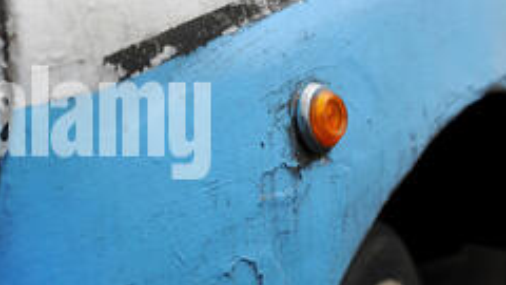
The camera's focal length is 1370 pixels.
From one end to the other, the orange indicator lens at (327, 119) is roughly 4.3 centimetres.
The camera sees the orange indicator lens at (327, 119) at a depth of 99.5 centimetres.
